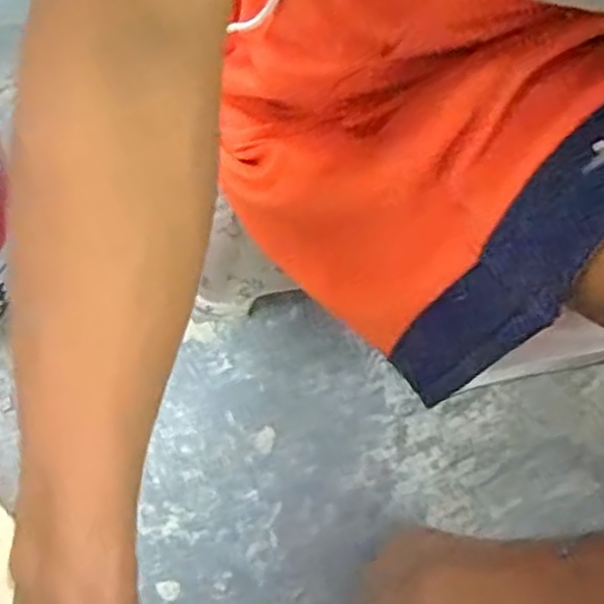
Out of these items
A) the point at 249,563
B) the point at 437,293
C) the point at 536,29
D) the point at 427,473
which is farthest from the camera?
the point at 427,473

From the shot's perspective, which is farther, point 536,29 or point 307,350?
point 307,350

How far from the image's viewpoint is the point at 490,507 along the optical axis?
59.8 cm

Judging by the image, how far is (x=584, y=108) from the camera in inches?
12.94

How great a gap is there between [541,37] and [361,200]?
113 millimetres

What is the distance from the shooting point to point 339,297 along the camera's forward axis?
46.2 cm

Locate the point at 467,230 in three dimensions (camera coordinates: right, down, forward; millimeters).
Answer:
(75, -34, 370)

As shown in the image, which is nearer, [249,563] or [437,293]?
[437,293]

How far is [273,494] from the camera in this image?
566 mm

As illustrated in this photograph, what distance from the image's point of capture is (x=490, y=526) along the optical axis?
0.592 m

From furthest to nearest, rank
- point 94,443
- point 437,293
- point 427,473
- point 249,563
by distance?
point 427,473
point 249,563
point 437,293
point 94,443

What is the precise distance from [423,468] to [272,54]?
34.2cm

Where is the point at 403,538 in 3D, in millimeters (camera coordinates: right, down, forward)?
(65, 158, 535)

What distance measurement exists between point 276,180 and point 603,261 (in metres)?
0.179

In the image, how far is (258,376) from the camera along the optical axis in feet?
1.981

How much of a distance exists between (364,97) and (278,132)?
0.206ft

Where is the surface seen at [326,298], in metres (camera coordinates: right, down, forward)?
(0.013, -0.003, 0.471)

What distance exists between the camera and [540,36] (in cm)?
33.7

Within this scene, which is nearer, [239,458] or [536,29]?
[536,29]

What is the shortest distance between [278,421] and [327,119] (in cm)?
25.6

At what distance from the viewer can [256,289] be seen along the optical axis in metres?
0.595

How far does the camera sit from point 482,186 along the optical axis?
359 millimetres

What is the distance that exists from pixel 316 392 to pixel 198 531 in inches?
5.58
